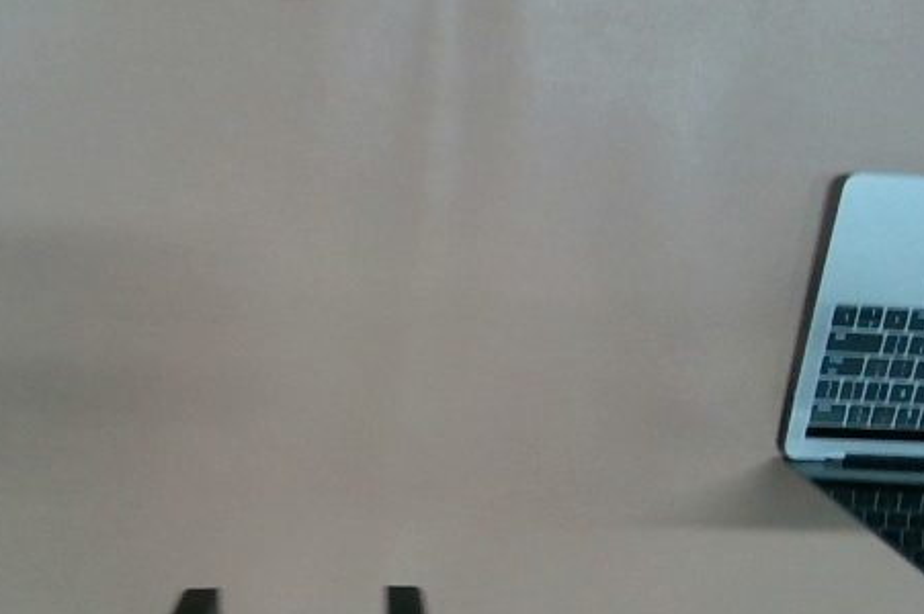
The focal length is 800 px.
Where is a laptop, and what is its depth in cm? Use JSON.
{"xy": [894, 396], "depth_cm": 58.0}
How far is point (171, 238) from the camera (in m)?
0.537
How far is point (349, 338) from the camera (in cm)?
56.0
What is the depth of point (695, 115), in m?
0.525
